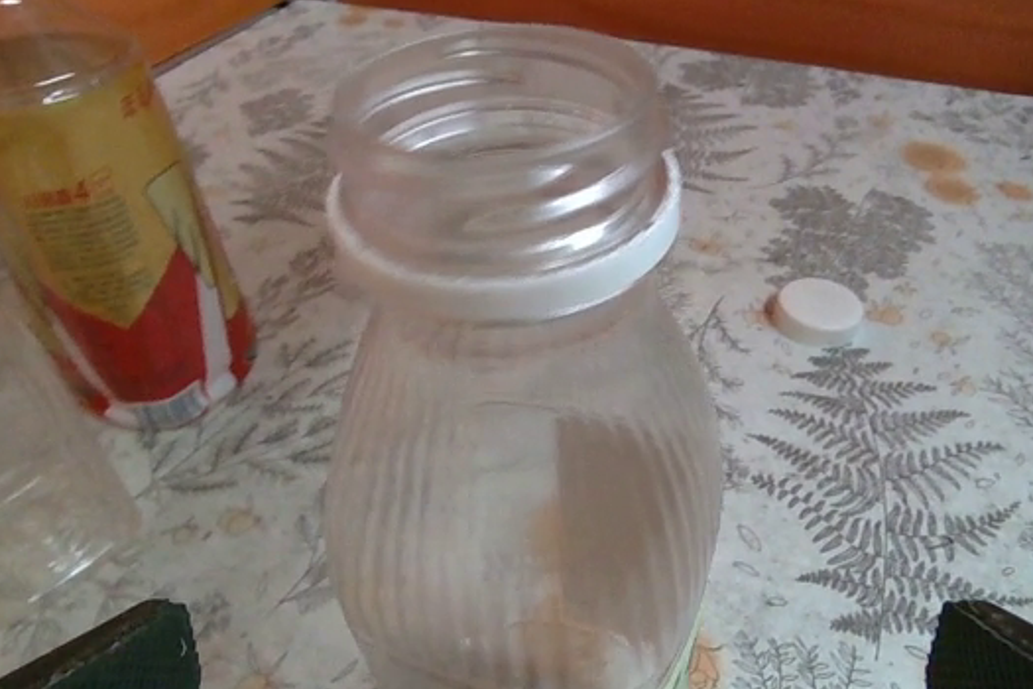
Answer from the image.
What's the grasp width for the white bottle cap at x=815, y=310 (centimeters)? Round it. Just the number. 4
